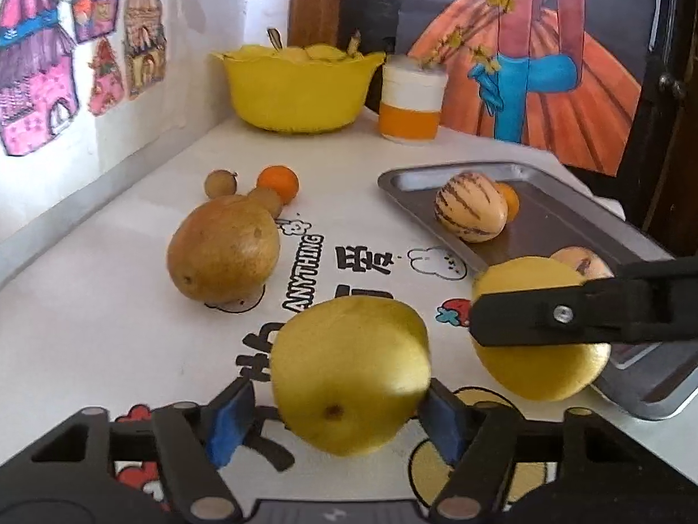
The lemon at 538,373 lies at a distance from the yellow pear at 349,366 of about 0.072 metres.
